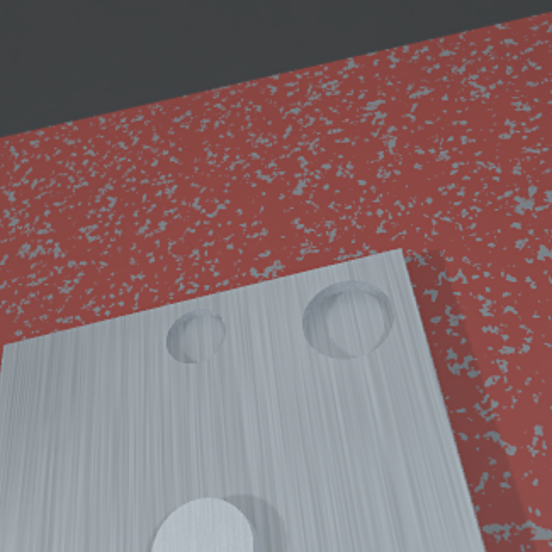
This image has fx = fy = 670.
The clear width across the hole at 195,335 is 23 millimeters.
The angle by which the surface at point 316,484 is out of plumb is 90°.
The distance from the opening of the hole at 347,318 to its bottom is 6 millimeters.
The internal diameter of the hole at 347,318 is 32 millimeters.
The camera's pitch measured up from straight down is 38°.
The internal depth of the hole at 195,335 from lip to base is 4 millimeters.
